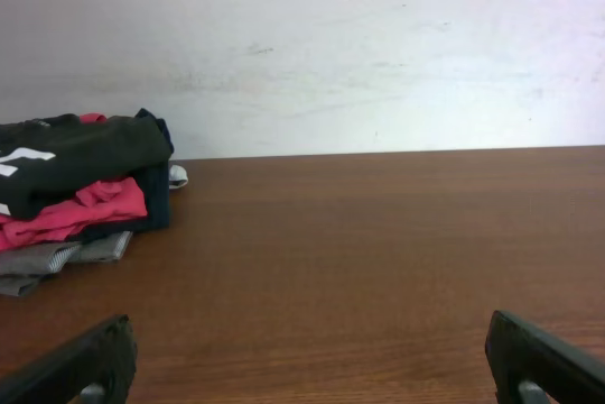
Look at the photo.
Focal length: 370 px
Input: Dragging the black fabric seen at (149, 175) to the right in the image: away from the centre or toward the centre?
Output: Toward the centre
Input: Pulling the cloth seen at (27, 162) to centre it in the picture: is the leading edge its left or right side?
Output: Right
